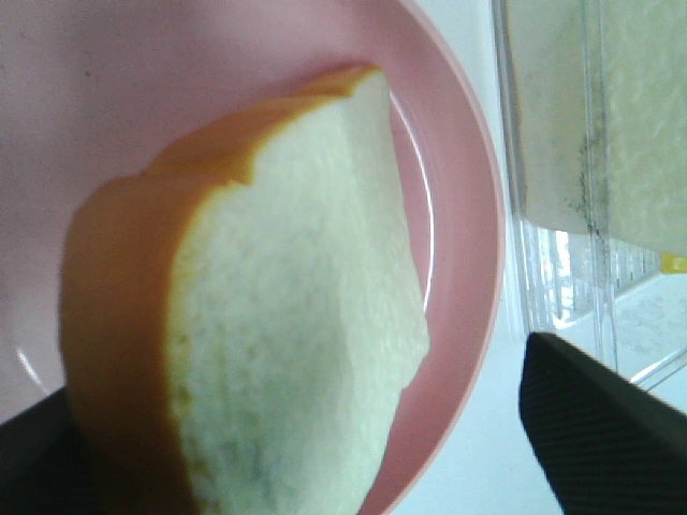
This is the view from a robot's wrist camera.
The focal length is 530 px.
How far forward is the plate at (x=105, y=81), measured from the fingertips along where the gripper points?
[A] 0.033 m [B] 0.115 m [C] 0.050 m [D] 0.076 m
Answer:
C
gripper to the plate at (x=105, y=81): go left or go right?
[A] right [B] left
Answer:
B
